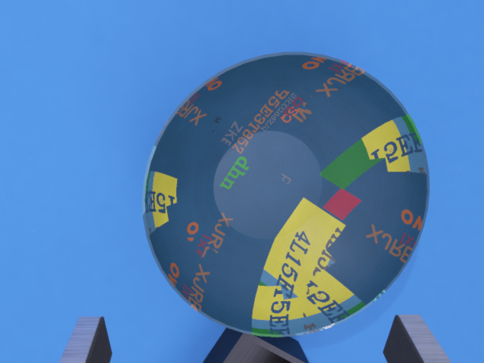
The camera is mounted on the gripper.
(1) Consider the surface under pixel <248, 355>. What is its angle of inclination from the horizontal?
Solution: ~0 degrees
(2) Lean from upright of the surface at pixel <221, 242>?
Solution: ~49 degrees
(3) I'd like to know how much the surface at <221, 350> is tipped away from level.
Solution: ~90 degrees
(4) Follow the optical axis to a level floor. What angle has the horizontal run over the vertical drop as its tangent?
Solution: ~14 degrees
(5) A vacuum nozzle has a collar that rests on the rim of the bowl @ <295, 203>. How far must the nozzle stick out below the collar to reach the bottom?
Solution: ~44 millimeters
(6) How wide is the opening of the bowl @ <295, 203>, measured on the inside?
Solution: ~136 millimeters
